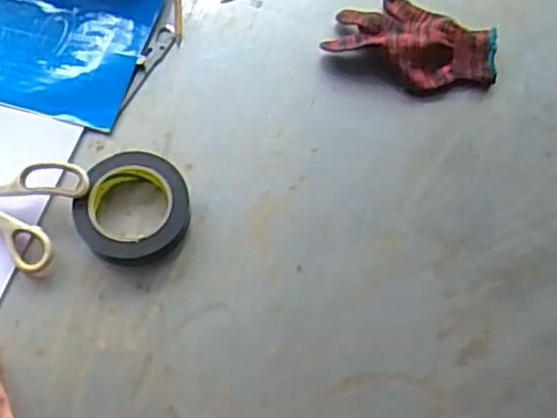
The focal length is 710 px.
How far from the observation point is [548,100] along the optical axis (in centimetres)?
77.9

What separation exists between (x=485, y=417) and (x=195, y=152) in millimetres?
385

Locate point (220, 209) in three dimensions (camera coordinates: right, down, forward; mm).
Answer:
(-59, 1, 714)

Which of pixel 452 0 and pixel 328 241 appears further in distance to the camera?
pixel 452 0

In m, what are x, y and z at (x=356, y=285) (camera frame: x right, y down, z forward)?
(0.075, 0.074, 0.680)

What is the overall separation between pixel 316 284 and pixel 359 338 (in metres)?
0.066

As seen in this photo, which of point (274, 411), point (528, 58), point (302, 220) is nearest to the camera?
point (274, 411)

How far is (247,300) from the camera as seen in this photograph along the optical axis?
0.680m

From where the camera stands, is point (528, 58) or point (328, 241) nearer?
point (328, 241)

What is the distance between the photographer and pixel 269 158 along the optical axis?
741 mm

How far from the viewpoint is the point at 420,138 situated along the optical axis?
29.67 inches

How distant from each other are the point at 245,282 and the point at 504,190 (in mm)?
286

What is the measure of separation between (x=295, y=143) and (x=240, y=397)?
0.886ft

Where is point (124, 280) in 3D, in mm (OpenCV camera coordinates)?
(-151, 70, 688)

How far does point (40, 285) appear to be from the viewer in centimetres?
68.5

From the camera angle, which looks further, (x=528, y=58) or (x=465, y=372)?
(x=528, y=58)

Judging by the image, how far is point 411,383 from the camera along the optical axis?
658mm

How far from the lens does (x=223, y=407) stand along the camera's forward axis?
0.642 meters

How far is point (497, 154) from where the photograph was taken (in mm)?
751

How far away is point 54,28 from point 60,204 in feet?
0.716

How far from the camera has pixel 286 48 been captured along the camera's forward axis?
79.9 cm

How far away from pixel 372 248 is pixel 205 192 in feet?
0.587

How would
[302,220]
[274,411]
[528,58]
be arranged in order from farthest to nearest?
1. [528,58]
2. [302,220]
3. [274,411]
